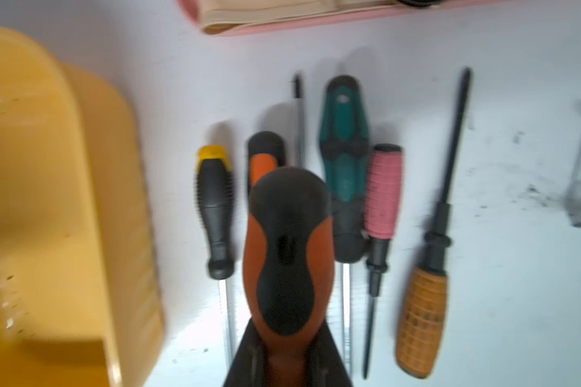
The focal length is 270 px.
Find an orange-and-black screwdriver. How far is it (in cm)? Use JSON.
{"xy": [420, 326], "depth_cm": 17.3}
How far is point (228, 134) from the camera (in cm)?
19.5
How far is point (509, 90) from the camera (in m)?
0.175
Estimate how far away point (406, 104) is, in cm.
18.2
